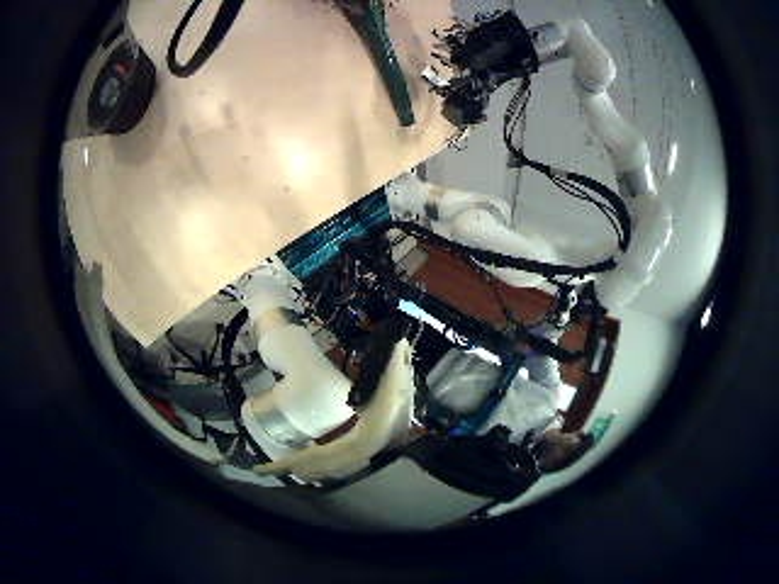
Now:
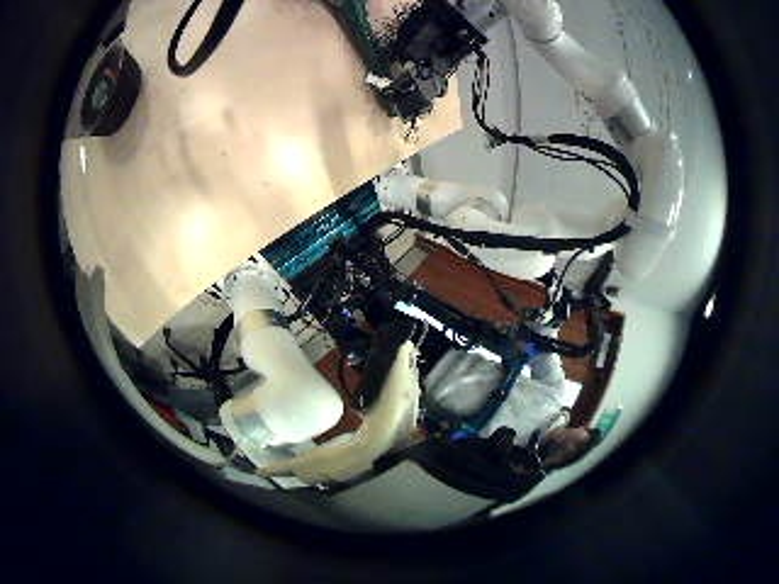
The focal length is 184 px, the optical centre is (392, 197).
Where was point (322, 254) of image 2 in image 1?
[332, 254]
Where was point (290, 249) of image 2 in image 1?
[303, 250]
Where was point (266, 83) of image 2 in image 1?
[286, 90]
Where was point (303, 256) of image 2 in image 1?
[315, 257]
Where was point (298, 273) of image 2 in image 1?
[309, 273]
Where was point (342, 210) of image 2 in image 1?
[354, 213]
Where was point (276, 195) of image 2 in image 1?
[294, 199]
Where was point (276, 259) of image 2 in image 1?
[288, 259]
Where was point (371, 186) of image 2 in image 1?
[381, 190]
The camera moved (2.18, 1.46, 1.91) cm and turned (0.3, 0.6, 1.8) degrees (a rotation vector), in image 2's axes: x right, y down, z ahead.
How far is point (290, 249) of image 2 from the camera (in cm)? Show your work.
Same point in image 1: (303, 250)
Lens distortion: too large to triangulate
Depth by eye ≈ 37.8 cm
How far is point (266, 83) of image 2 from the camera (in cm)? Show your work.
Same point in image 1: (286, 90)
Lens distortion: too large to triangulate
Depth by eye ≈ 23.0 cm
